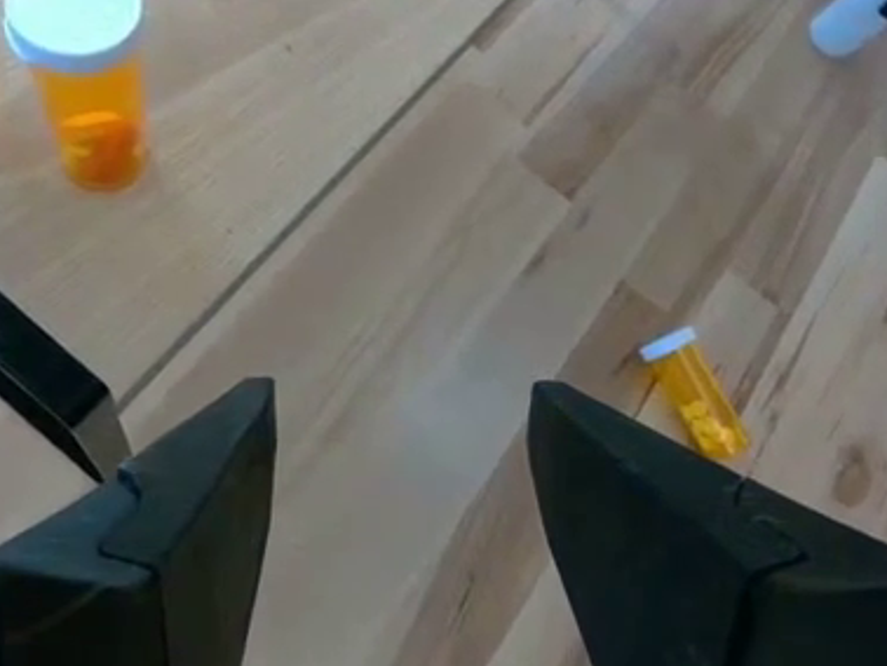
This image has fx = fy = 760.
[request] Suppose someone pokes the white cap at (73,1) so it slides left in the picture; does it go away from the centre or toward the centre of the frame?
[reply] away from the centre
[request] To move the white cap at (73,1) toward the middle of the image, do I slide it left or right?
[reply] right
